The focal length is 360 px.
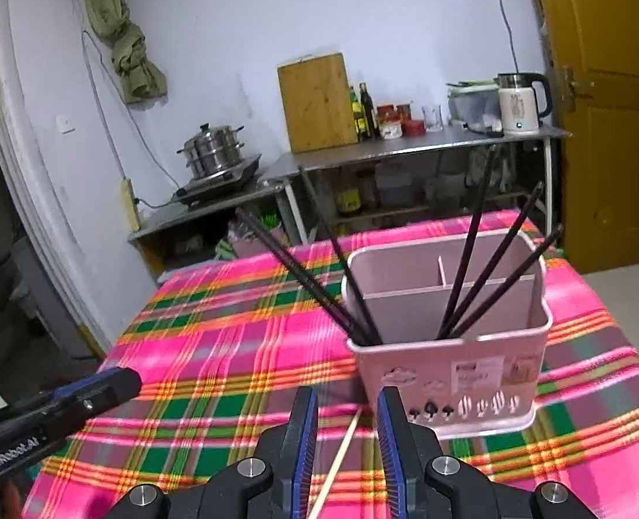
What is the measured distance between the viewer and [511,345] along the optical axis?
0.212 m

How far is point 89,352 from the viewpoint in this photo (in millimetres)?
1756

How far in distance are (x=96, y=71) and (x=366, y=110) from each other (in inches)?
50.83

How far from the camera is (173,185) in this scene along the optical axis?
71.95 inches

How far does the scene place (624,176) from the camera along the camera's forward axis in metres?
1.158

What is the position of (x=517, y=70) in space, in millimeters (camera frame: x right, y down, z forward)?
(920, -961, 1367)

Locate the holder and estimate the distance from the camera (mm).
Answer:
[448, 366], 230 mm

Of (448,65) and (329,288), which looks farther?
(448,65)

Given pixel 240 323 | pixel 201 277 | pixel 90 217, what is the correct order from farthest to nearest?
1. pixel 90 217
2. pixel 201 277
3. pixel 240 323

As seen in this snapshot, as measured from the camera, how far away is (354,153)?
1.342 meters

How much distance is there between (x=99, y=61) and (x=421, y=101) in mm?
1538

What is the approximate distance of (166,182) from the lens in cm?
176.7

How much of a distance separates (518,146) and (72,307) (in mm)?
2149

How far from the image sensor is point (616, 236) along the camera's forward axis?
1.290 metres

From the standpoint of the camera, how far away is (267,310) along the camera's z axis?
0.528 m

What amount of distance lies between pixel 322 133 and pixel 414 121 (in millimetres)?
417

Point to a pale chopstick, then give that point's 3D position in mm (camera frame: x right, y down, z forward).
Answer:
[322, 494], at (0, 188, 245)

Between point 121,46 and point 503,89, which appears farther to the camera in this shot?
point 121,46

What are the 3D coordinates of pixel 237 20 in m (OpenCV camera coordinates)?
(-0.411, -1.180, 1.429)
